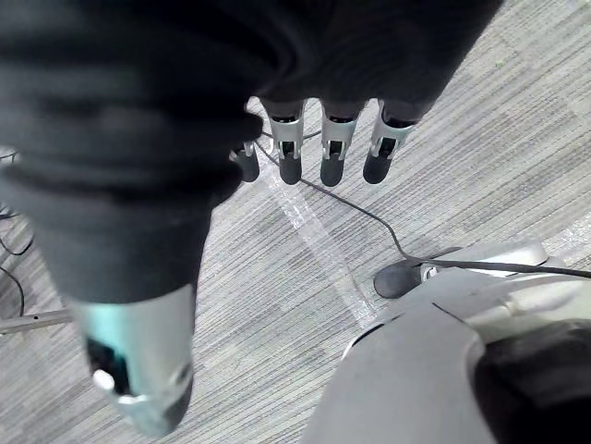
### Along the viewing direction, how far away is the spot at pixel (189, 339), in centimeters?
approx. 7.3 centimeters

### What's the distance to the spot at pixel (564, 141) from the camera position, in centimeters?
approx. 51.8 centimeters

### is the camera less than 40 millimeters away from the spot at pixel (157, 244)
no

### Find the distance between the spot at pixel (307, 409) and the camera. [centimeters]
approx. 61.0 centimeters

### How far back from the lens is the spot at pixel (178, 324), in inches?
approx. 2.6 inches

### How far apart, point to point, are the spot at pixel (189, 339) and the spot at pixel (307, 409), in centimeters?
approx. 64.9 centimeters

